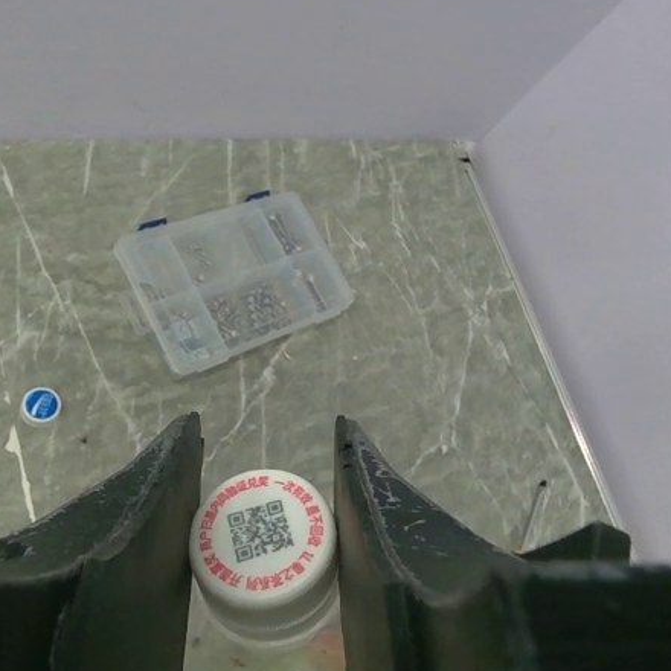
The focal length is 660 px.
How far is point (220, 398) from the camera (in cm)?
60.8
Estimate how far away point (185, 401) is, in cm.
59.3
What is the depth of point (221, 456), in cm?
58.9
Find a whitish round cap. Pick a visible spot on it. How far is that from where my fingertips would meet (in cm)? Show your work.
Where the fingertips would meet: at (273, 431), depth: about 14.9 cm
Whitish round cap: at (263, 532), depth: about 12.6 cm
Ahead = object depth - fingertip depth = 12.6 - 14.9 = -2.3 cm
Right of the fingertips: about -0.1 cm
Down from the fingertips: about 1.7 cm
Straight-line distance = sqrt(ahead^2 + right^2 + down^2) = sqrt((-2.3)^2 + (-0.1)^2 + 1.7^2) = 2.9 cm
